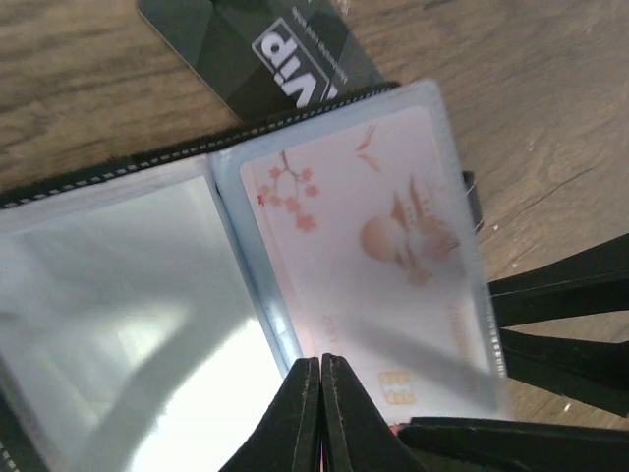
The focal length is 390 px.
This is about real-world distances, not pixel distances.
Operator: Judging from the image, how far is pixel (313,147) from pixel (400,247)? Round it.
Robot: 3 cm
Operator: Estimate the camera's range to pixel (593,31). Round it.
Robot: 21 cm
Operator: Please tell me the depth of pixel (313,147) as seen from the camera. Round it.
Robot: 10 cm
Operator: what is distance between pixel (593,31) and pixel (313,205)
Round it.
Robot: 21 cm
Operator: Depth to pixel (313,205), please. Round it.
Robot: 11 cm
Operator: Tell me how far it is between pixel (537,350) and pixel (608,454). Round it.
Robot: 5 cm
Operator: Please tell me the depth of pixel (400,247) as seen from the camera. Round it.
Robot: 10 cm
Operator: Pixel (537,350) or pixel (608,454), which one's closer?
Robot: Pixel (608,454)
